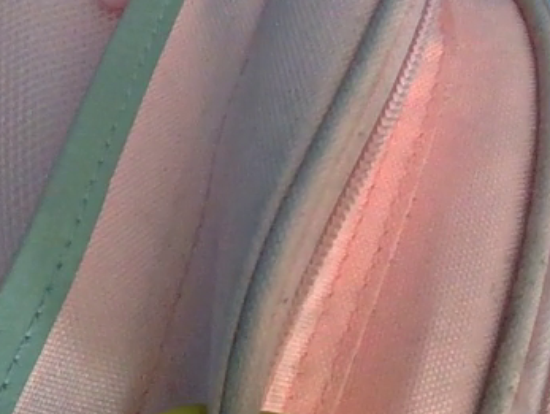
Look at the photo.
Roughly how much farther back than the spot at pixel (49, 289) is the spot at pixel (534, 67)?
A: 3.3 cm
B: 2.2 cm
B
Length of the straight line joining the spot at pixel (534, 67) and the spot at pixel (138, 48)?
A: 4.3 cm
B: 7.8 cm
B
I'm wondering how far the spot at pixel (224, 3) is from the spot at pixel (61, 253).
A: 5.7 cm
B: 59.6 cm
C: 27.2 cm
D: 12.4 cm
A
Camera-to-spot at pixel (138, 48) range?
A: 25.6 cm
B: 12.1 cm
B
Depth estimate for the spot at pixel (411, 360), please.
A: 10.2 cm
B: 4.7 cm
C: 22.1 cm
A
